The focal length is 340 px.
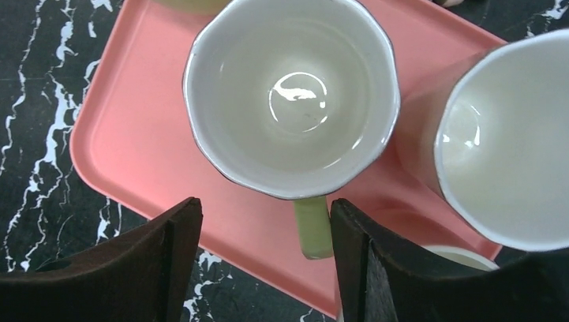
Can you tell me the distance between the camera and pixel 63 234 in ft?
0.90

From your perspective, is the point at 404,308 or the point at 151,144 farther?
the point at 151,144

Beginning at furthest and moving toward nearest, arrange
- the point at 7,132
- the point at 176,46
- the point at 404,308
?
the point at 7,132
the point at 176,46
the point at 404,308

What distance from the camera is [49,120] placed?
26.2 cm

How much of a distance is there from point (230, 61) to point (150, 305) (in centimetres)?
8.7

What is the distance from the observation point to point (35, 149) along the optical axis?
0.872 ft

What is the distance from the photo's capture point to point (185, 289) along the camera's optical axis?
126mm

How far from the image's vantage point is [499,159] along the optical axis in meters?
0.20

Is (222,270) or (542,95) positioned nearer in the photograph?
(542,95)

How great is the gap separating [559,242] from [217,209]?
0.661 ft

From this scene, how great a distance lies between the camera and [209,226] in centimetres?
26.0

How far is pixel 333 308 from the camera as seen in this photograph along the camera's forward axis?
0.26 metres

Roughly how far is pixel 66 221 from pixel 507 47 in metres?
0.31

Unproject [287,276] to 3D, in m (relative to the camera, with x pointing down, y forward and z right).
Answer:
(0.088, 0.260, 0.002)

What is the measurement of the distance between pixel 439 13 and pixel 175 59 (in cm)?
18.0

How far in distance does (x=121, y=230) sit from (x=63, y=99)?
4.34 inches

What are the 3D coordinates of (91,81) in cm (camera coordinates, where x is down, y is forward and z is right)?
(-6.0, 25.5, -14.5)

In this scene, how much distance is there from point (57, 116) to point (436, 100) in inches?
10.49

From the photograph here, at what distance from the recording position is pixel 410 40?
0.23 meters

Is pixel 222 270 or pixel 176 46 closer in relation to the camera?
pixel 176 46

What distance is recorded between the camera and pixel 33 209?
0.27 meters

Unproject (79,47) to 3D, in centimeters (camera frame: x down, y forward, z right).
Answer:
(-8.4, 25.2, -15.3)

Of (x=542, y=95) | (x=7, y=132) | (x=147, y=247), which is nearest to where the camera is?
(x=147, y=247)
